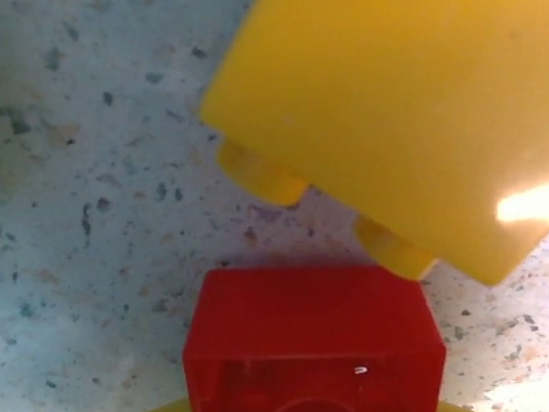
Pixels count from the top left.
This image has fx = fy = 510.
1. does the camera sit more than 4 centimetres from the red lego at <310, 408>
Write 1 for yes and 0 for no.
1
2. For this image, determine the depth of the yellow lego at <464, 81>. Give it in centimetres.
about 3.8 centimetres
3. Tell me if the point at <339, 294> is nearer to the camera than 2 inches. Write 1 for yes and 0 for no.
0
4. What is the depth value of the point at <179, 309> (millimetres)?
about 86 millimetres
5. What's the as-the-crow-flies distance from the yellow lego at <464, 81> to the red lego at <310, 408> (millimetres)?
about 51 millimetres
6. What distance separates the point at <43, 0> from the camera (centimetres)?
about 6.7 centimetres
